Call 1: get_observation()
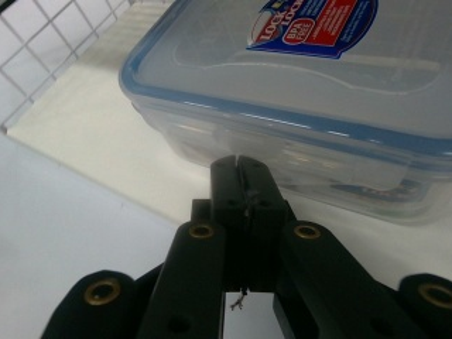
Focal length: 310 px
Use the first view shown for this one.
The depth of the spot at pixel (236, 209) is 0.079 m.
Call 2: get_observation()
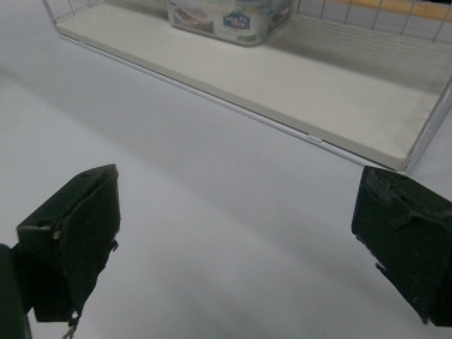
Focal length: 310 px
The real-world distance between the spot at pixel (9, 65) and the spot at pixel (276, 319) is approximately 0.366 m.
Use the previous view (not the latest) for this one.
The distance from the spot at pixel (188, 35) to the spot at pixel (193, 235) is 0.089 m.
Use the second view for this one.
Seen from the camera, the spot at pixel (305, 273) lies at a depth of 0.158 m.
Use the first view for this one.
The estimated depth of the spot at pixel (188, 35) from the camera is 0.126 m.
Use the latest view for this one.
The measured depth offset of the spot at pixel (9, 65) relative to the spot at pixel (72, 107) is 0.058 m.
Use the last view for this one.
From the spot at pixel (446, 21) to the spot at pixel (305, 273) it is 0.320 m.
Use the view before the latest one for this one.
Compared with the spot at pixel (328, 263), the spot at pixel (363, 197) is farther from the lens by 0.026 m.
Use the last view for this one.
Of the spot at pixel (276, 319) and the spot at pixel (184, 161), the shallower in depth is the spot at pixel (276, 319).
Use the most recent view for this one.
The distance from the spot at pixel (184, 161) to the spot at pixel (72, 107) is 0.127 m.
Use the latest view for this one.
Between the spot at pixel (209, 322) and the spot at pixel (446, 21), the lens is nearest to the spot at pixel (209, 322).
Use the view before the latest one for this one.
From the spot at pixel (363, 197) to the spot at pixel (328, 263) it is 0.034 m.
